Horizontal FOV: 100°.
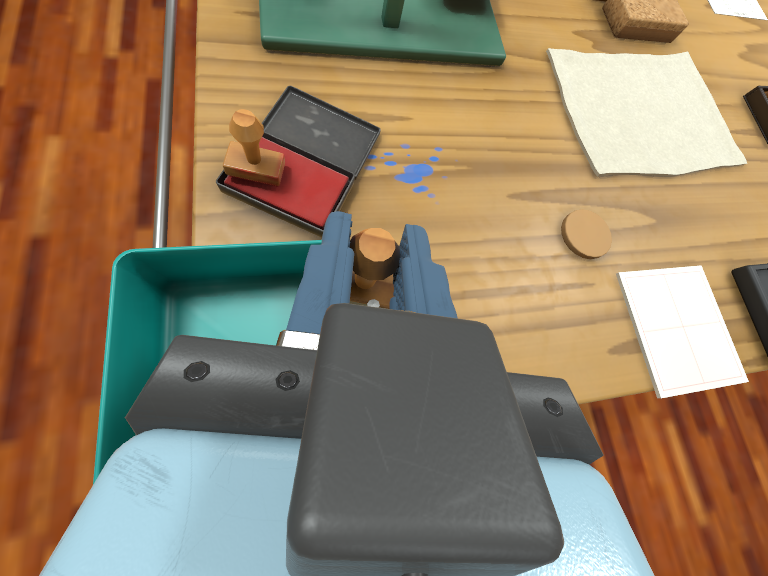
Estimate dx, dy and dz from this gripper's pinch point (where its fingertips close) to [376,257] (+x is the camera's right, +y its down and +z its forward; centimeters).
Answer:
(0.2, 0.9, -2.1)

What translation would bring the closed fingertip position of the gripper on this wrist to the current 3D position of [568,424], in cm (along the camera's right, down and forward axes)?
(4.7, 5.3, -8.4)

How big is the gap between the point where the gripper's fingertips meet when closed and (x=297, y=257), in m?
0.120

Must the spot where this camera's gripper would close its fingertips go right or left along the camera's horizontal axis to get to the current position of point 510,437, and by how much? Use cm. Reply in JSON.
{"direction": "right", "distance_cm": 2.2}

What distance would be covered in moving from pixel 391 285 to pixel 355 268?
4.6 cm

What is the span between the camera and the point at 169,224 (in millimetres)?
1005

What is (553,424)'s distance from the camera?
0.236ft

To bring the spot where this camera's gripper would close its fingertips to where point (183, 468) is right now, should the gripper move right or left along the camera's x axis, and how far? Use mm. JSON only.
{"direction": "left", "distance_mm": 27}

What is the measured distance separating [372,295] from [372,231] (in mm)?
51

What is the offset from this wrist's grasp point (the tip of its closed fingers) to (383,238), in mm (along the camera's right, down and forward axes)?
(5, 0, -18)

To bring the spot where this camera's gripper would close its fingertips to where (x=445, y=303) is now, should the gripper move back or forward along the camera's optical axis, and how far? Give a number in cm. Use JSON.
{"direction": "back", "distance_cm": 4.6}

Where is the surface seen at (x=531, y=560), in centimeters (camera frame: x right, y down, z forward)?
(1.6, 3.0, 3.5)

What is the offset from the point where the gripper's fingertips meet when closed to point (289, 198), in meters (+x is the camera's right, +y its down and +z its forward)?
(-0.084, -0.063, 0.147)

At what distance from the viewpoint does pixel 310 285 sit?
10.4 centimetres

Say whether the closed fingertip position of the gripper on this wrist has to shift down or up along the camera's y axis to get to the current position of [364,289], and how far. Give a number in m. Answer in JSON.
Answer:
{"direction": "down", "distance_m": 0.023}

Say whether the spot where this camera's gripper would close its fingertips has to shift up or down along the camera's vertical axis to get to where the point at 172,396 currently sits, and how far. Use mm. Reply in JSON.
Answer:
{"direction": "down", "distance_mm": 42}

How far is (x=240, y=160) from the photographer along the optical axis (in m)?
0.284

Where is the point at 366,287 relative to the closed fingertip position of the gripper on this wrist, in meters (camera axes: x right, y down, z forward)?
(-0.005, 0.022, 0.022)

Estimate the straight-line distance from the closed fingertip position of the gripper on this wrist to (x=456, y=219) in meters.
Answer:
0.214

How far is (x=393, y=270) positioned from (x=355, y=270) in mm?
17
